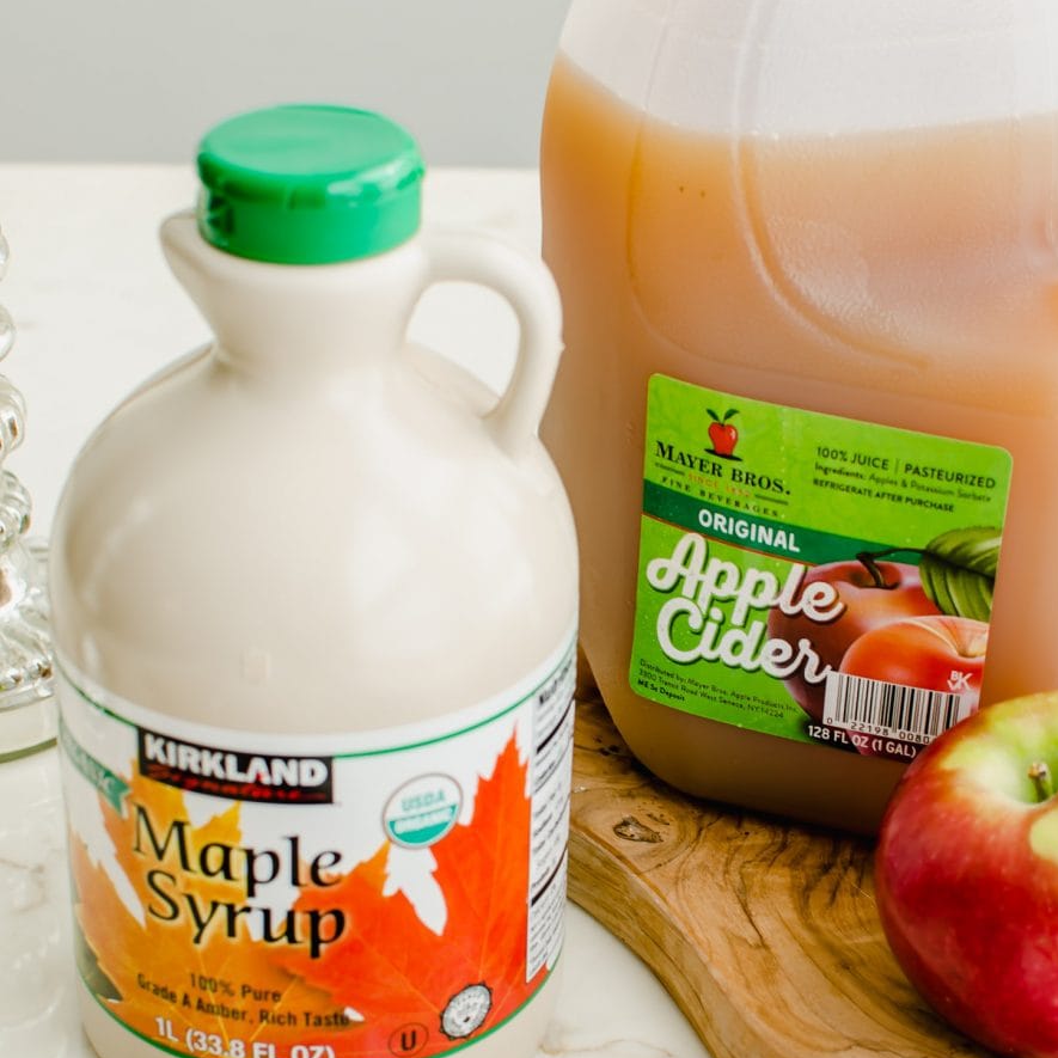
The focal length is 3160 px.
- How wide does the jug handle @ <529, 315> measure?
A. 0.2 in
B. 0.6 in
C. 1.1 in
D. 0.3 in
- C
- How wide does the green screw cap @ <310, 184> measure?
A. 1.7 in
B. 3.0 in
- A
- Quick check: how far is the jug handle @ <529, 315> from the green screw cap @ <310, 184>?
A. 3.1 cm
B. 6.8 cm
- B
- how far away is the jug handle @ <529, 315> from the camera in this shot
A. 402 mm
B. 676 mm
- B
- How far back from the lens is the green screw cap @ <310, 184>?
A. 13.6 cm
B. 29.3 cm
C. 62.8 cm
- C
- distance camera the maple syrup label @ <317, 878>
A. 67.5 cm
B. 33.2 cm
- A
